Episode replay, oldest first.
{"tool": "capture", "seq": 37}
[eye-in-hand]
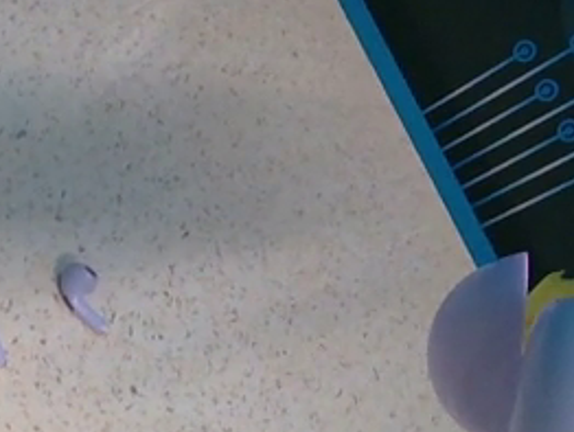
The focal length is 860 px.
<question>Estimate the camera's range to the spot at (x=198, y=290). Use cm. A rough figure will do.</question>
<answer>43 cm</answer>
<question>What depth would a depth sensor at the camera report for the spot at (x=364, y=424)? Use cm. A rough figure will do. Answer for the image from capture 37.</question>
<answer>48 cm</answer>
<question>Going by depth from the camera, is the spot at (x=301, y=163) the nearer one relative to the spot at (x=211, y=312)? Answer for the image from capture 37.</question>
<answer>no</answer>
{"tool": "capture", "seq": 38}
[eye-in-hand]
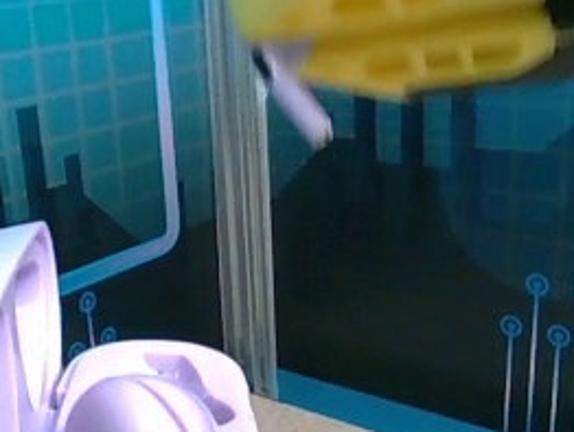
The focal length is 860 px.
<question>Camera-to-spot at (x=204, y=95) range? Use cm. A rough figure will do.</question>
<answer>79 cm</answer>
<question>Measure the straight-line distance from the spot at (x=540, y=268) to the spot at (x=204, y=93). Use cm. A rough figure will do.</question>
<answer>32 cm</answer>
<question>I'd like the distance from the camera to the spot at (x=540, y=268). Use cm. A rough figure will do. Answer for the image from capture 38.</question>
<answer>70 cm</answer>
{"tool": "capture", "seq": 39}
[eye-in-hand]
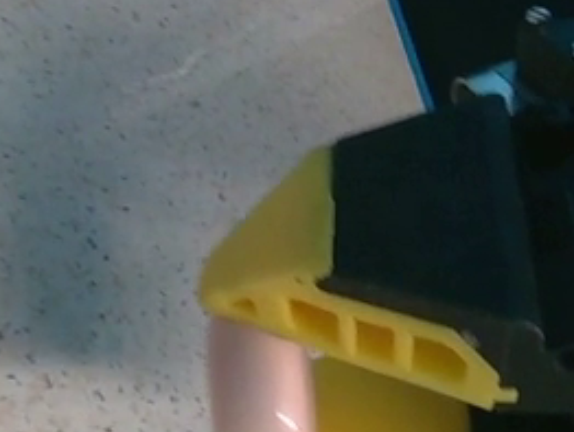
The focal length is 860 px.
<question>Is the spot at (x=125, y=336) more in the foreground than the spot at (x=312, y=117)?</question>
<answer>yes</answer>
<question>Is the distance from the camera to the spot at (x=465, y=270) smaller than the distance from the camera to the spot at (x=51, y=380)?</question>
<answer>yes</answer>
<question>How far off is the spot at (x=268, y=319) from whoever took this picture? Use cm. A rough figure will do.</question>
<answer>17 cm</answer>
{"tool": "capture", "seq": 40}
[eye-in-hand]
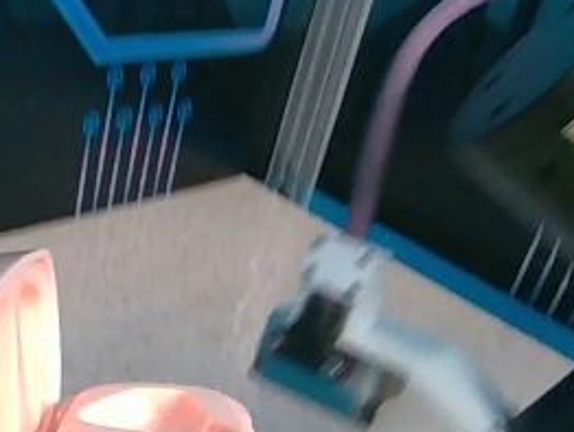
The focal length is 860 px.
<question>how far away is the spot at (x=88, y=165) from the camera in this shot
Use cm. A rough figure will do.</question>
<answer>71 cm</answer>
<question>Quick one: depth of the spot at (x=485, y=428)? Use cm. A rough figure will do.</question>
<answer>24 cm</answer>
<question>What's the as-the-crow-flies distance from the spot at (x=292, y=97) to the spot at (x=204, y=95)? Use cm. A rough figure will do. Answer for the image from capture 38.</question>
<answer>61 cm</answer>
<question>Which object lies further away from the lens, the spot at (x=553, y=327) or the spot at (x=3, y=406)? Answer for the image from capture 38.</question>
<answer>the spot at (x=553, y=327)</answer>
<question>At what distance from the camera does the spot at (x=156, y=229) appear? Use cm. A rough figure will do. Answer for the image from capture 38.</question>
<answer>76 cm</answer>
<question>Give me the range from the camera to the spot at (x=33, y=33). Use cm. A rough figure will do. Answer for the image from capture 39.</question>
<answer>29 cm</answer>
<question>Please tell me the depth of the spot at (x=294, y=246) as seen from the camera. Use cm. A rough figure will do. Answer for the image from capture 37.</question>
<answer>51 cm</answer>
